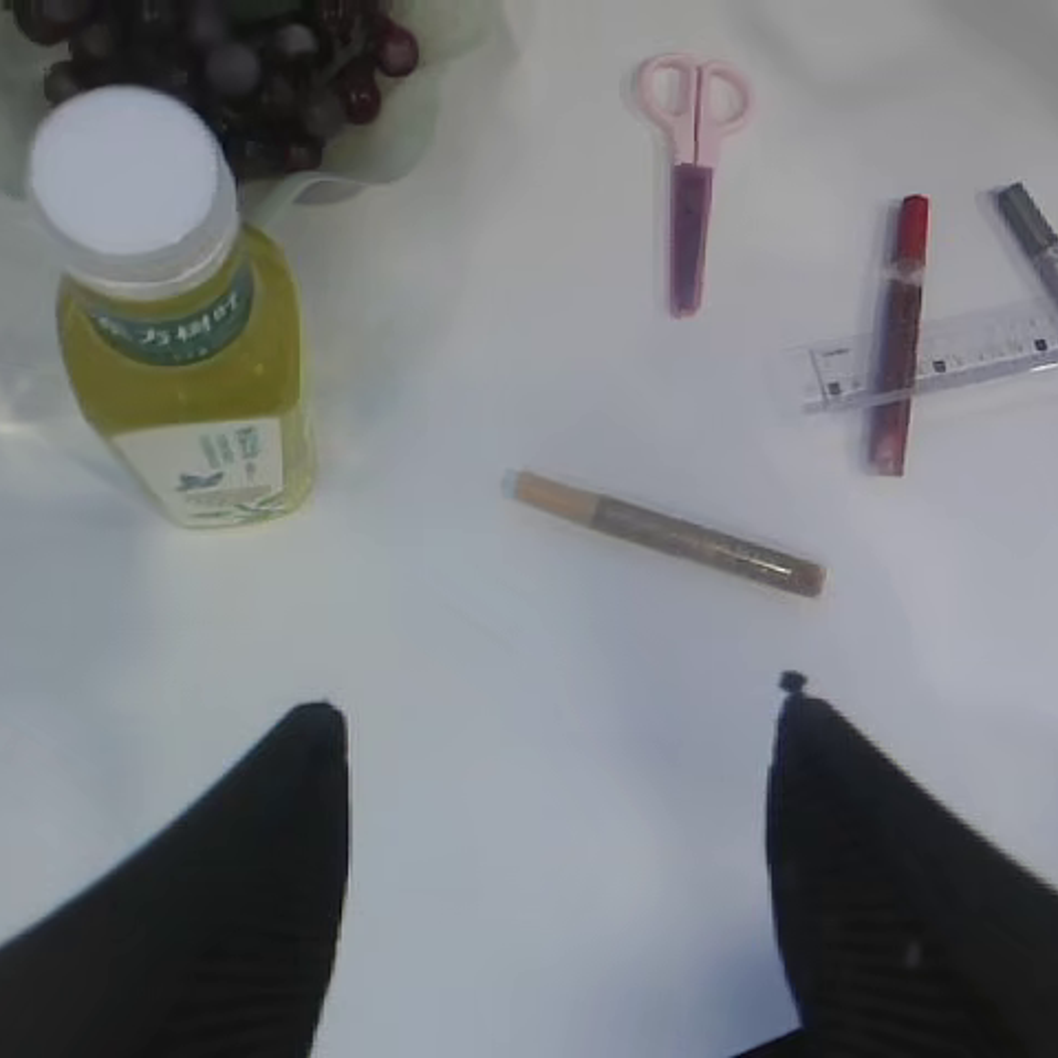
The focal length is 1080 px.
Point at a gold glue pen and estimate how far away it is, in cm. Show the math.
Pixel: (611, 516)
Opposite edges: (515, 485), (823, 584)
Size in the image = sqrt((823 - 515)**2 + (584 - 485)**2) = 324 px
Actual size ~ 13.1 cm
Depth = focal length * actual size / size in the image = 1080 * 13.1 / 324 = 43.7 cm
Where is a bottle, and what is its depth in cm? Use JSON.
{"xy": [179, 307], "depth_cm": 23.8}
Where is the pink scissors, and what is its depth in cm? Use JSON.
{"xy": [695, 131], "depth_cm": 48.5}
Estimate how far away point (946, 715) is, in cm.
43.9
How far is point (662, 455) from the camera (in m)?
0.444
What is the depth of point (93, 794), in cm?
37.7
